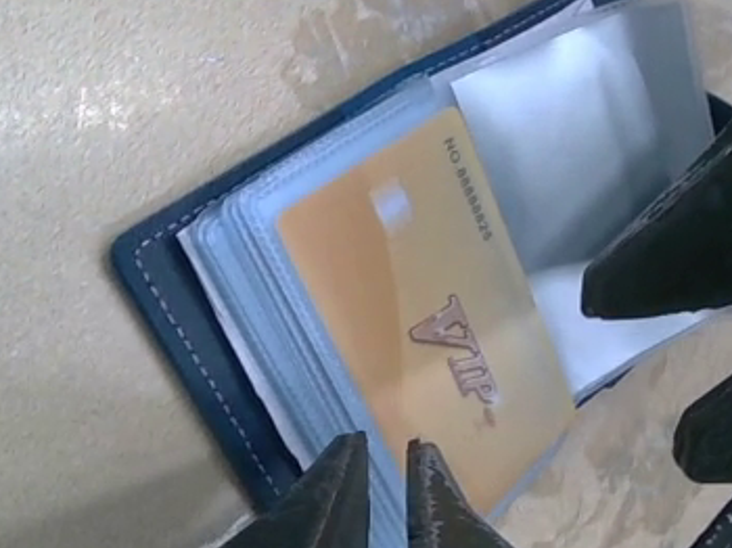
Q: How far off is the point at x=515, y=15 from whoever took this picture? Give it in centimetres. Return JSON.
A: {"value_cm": 20.5}
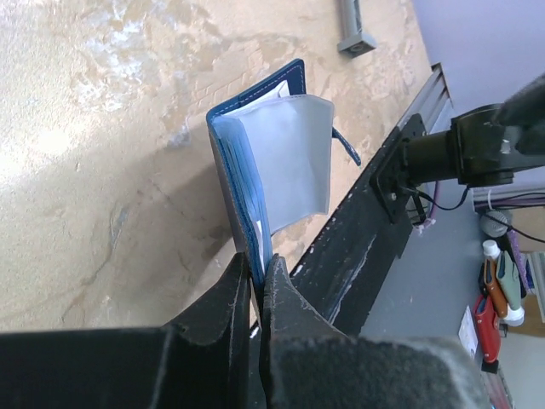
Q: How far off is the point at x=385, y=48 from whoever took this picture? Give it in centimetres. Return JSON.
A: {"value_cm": 46.8}
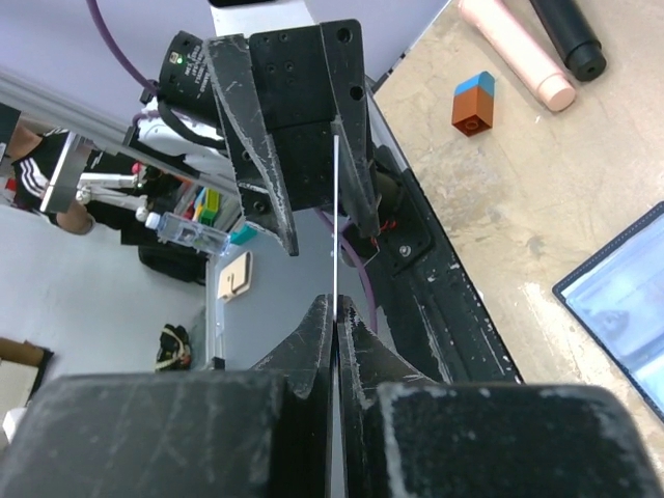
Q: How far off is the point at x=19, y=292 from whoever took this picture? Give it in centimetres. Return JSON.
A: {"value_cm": 222.5}
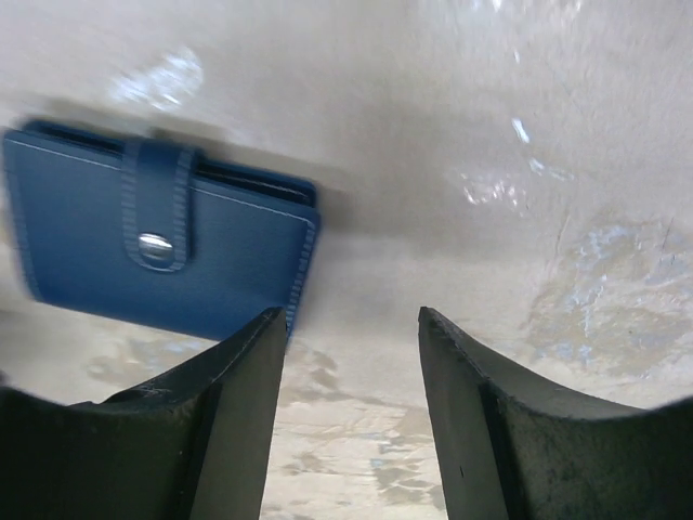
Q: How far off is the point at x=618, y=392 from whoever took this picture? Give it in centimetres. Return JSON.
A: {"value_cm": 21.0}
